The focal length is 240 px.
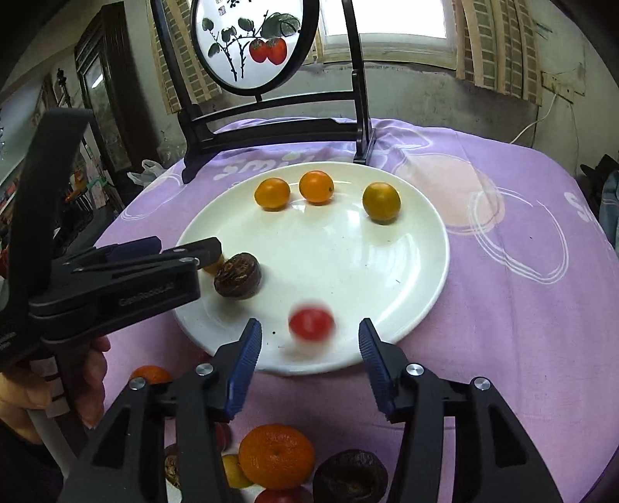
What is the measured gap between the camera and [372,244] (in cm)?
21.9

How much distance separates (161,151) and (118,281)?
5.274 feet

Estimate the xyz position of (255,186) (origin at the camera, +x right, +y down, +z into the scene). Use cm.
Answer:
(-7.1, -9.9, 28.7)

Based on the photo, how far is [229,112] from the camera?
352 millimetres

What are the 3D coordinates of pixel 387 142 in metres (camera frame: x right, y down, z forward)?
(0.133, -0.211, 0.361)

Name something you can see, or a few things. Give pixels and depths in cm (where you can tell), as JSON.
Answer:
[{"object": "blurred red tomato", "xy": [312, 324], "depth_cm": 15.5}, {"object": "dark wrinkled fruit", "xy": [350, 478]}, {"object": "mandarin", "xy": [277, 457], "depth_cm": 9.6}, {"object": "brown round fruit", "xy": [237, 281], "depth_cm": 18.6}, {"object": "white plate", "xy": [329, 252], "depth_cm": 22.1}]

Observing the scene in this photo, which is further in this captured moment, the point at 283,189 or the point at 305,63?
the point at 305,63

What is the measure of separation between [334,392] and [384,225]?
16.4 centimetres

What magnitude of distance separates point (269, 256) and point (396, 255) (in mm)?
120

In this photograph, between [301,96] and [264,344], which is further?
[301,96]

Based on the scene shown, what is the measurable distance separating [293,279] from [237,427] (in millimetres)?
131

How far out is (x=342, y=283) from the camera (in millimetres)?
196

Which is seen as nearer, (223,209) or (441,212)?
(441,212)

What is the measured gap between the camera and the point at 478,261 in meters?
0.185

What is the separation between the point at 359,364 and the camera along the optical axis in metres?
0.156

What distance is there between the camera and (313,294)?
19.3cm

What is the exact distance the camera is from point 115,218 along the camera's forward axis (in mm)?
1385

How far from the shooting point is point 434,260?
0.171 metres
